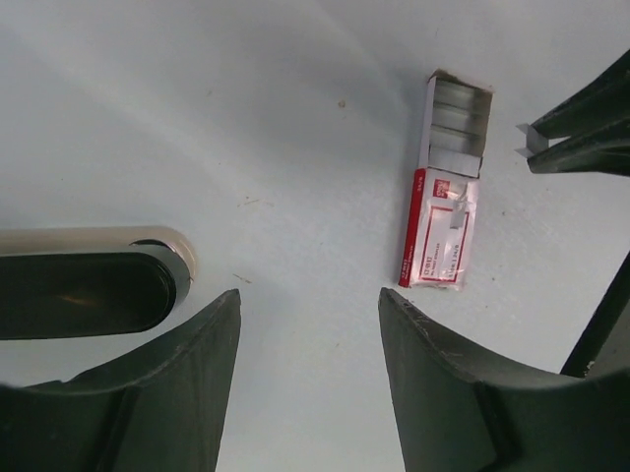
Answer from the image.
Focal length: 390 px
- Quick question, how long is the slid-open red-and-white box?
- 0.123 meters
